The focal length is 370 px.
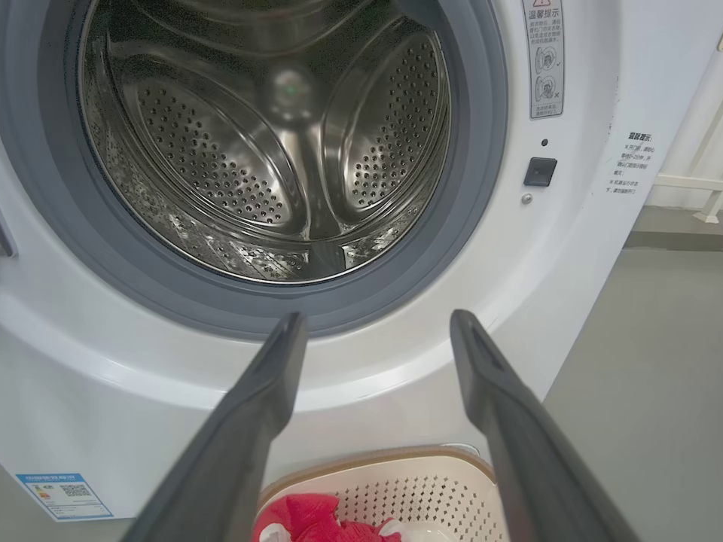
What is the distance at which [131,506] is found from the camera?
17.26 inches

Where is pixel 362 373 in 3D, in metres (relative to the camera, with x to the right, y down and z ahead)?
(0.002, 0.105, 0.376)

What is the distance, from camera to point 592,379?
71.6 cm

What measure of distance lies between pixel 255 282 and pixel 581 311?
32.0 cm

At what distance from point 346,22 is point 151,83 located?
258 millimetres

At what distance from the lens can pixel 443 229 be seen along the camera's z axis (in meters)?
0.30

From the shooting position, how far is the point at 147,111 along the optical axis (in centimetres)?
46.3

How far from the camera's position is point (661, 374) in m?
0.73

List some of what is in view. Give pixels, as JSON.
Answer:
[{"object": "drum", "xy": [264, 150]}]

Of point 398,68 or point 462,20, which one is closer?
point 462,20

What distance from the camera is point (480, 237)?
30.6 centimetres

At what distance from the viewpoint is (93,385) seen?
32.2 cm

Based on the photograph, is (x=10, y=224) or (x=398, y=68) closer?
(x=10, y=224)

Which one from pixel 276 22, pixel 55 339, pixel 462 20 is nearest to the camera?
pixel 462 20

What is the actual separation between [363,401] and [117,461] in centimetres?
26.5

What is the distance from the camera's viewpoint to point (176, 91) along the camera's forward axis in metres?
0.48

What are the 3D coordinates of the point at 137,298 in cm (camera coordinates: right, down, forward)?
(-17.8, 2.2, 29.7)

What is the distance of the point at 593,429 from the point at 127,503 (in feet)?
2.31
